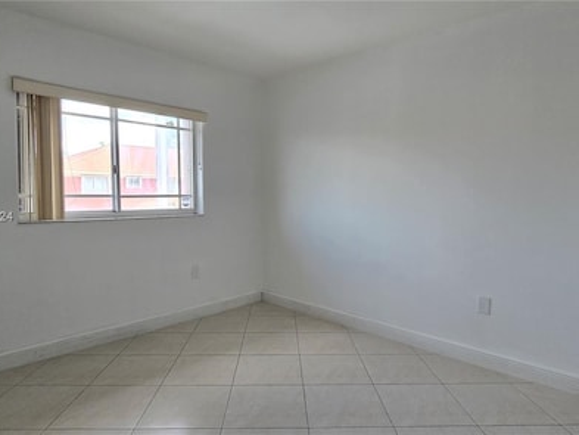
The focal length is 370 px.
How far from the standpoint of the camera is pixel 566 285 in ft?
7.11

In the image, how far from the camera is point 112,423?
1.91 m

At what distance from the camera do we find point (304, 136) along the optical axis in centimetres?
357

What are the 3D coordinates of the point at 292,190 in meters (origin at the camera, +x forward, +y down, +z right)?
(3.73, -0.27, 0.03)

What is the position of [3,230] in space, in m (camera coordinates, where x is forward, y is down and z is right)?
(2.46, 0.09, -1.86)

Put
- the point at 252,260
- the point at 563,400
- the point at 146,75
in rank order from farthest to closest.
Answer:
the point at 252,260 > the point at 146,75 > the point at 563,400

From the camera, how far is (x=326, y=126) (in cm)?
338

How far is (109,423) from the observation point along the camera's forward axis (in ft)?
6.27

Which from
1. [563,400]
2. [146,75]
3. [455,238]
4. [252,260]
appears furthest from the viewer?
[252,260]

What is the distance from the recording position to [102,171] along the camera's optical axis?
2.96 meters

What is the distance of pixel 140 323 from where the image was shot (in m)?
3.13

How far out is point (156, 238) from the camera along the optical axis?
3.24 m

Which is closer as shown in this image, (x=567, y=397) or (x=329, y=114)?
(x=567, y=397)

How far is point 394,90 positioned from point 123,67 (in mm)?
2127

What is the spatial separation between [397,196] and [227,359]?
1759 mm

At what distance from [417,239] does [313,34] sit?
67.6 inches

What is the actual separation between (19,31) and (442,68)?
9.35 feet

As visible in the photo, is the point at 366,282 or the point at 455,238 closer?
the point at 455,238

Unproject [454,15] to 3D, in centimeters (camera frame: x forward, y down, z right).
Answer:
(239, -131, 107)

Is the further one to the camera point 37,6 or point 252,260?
point 252,260

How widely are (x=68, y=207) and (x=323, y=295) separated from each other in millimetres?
2250

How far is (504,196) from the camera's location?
2.37 m

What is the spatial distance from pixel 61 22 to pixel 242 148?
1753mm
